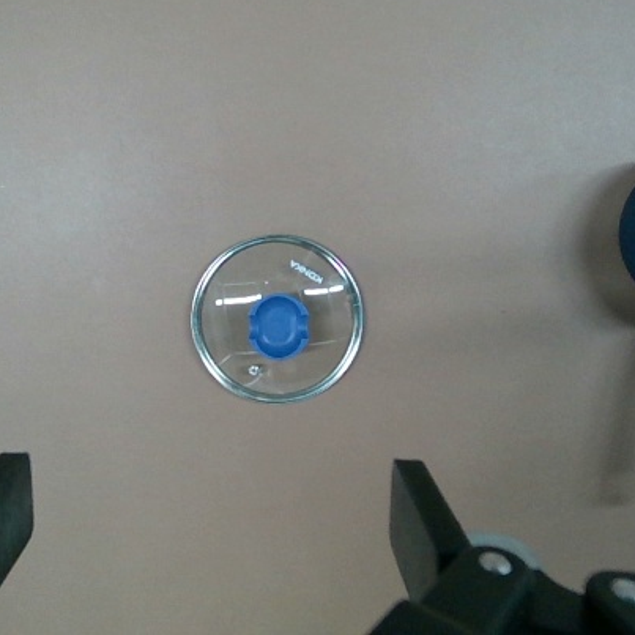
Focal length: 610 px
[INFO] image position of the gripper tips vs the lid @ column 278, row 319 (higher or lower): lower
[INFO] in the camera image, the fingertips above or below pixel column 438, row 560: above
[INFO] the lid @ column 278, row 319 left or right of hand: right
